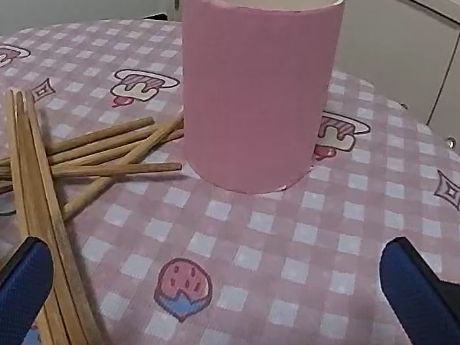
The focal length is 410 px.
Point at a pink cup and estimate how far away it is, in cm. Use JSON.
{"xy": [261, 86], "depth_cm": 18.1}
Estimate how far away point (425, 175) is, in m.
0.236
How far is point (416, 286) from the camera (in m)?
0.091
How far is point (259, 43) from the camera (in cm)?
16.6
